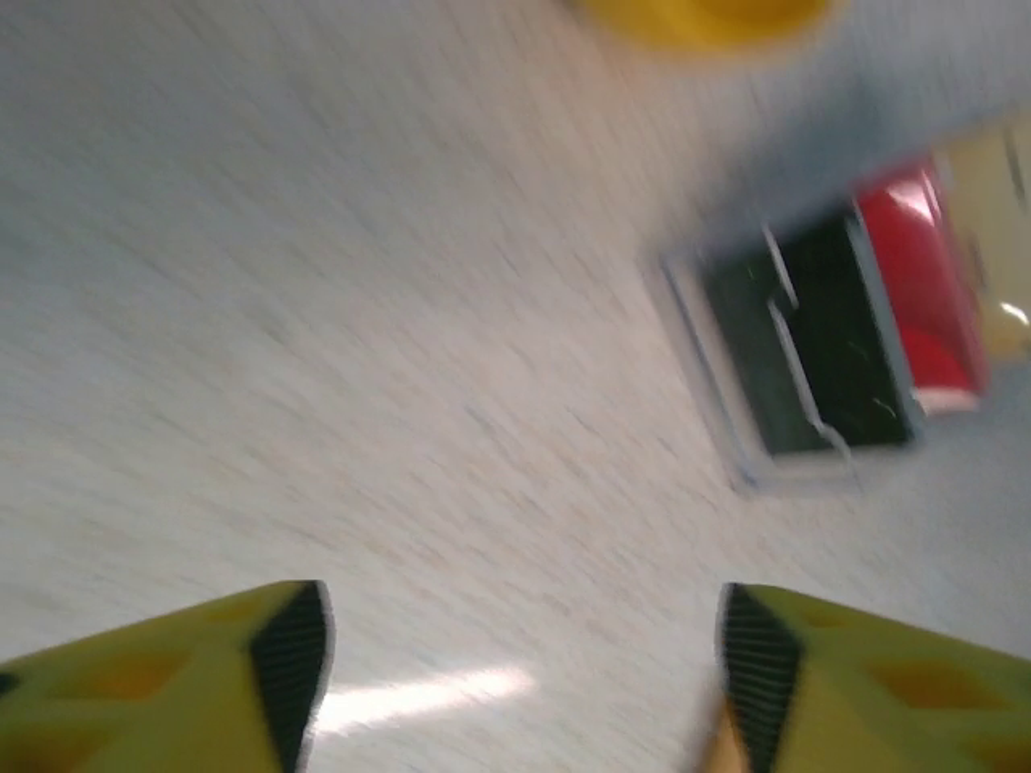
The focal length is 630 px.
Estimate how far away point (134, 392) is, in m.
0.17
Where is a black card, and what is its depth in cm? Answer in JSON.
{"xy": [815, 337], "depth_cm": 22.4}
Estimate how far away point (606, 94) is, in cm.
22.9
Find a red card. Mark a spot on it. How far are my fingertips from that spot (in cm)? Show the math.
Where the fingertips would meet: at (523, 615), depth ≈ 9.3 cm
Red card: at (920, 289), depth ≈ 22.4 cm
Forward = object depth − fingertip depth = 22.4 − 9.3 = 13.1 cm
Right of the fingertips ≈ 14.5 cm
Down from the fingertips ≈ -6.9 cm
Total distance = √(forward² + right² + down²) = √(13.1² + 14.5² + (-6.9)²) = 20.7 cm
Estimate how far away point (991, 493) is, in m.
0.35
